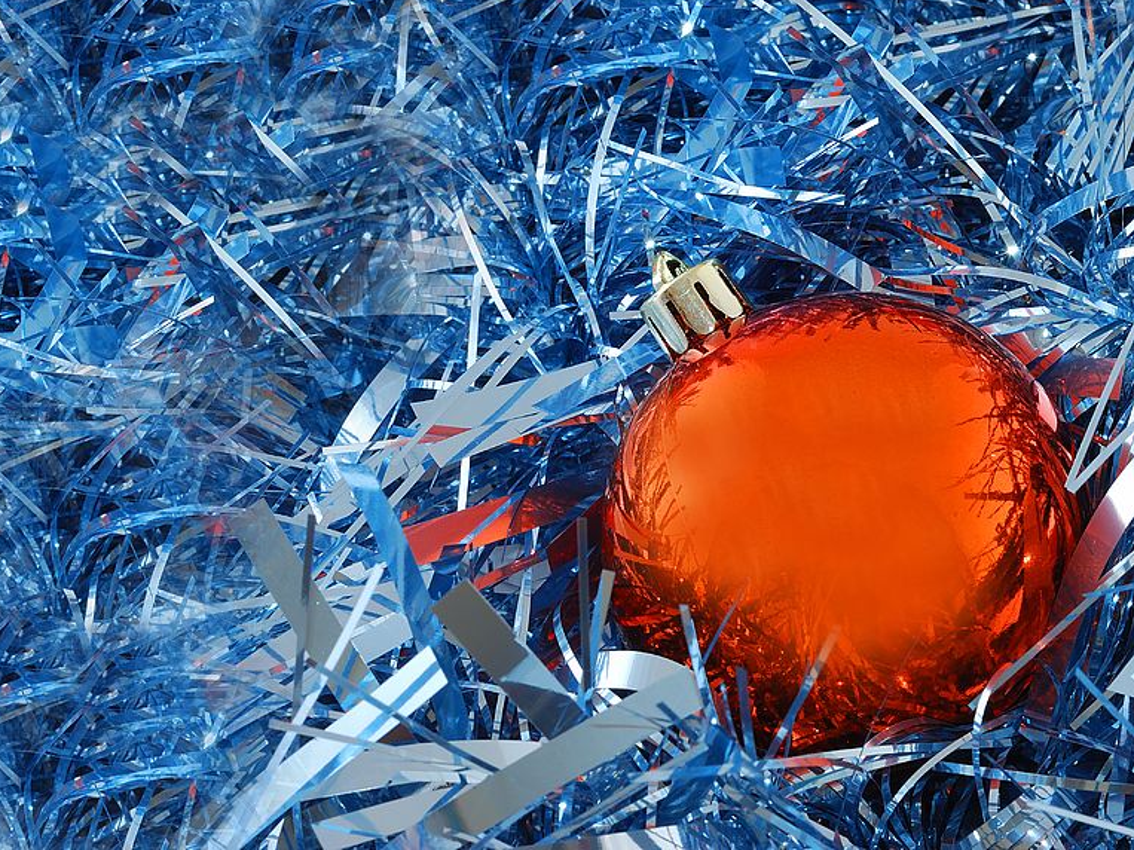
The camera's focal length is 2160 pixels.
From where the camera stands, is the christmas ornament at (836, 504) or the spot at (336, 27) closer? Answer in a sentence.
Of the christmas ornament at (836, 504) and the spot at (336, 27), the camera is closer to the christmas ornament at (836, 504).
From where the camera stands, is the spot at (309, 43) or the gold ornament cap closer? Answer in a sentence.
Of the spot at (309, 43) and the gold ornament cap, the camera is closer to the gold ornament cap.
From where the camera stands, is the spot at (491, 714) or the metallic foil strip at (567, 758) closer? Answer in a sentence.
Of the spot at (491, 714) and the metallic foil strip at (567, 758), the camera is closer to the metallic foil strip at (567, 758).
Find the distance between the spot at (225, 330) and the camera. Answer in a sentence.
The spot at (225, 330) appears at a camera distance of 34.2 cm.
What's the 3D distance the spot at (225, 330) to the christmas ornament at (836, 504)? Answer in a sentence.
The spot at (225, 330) and the christmas ornament at (836, 504) sit about 11.9 cm from each other.
